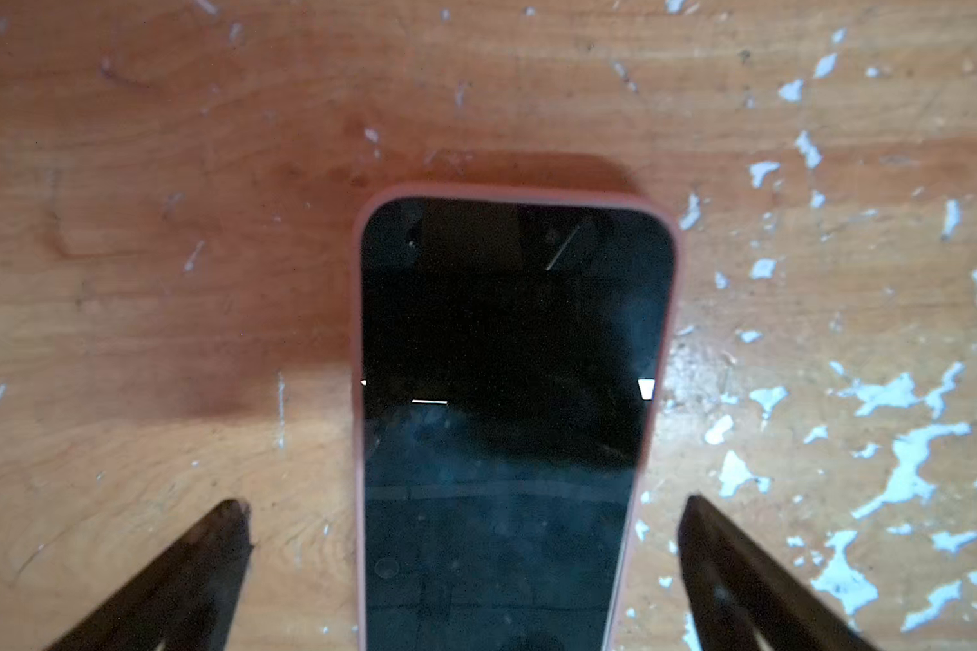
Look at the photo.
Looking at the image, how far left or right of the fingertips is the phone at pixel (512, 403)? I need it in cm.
right 1.5 cm
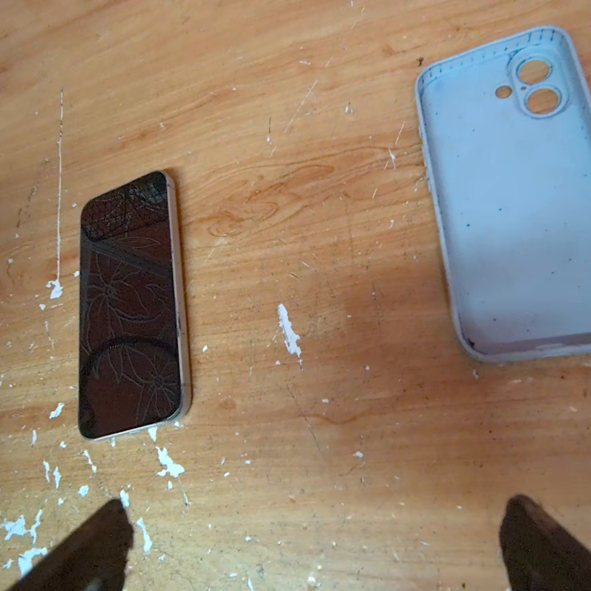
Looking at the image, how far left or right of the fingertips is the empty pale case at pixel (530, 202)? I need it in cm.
right 10.1 cm
